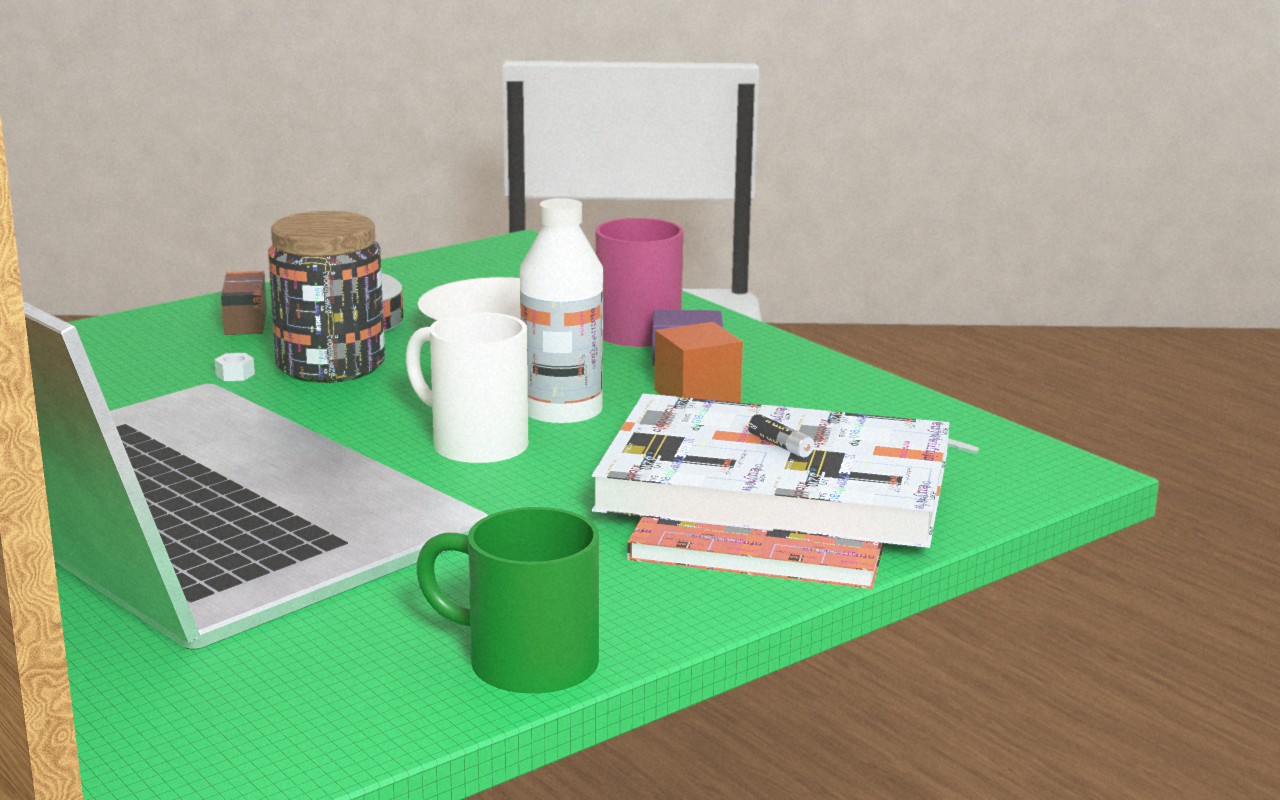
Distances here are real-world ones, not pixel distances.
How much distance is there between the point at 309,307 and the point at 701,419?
13.06 inches

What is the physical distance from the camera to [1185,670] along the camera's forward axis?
2853 mm

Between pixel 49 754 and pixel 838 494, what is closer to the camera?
pixel 49 754

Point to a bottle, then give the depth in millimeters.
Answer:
(562, 317), 1305 millimeters

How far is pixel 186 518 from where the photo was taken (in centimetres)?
114.7

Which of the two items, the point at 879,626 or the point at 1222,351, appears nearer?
the point at 879,626

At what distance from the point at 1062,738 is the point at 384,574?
178.8cm

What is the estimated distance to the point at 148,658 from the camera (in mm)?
1010

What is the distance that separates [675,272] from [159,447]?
44.7 cm

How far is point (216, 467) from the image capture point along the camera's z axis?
122.4 cm

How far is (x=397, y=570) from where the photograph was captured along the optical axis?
1109 millimetres

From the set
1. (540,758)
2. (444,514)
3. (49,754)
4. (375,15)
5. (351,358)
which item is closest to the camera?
(49,754)

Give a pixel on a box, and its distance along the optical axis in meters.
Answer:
[244,302], 1.495 meters

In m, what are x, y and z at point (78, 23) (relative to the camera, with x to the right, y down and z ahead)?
(-1.270, -0.852, 4.117)

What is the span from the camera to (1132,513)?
1.244 meters

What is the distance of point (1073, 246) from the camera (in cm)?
430.2

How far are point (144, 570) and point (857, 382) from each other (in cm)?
61.7

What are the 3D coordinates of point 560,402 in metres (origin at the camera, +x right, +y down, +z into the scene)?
(-0.058, 0.002, 1.329)

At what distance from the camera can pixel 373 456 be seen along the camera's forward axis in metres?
1.274
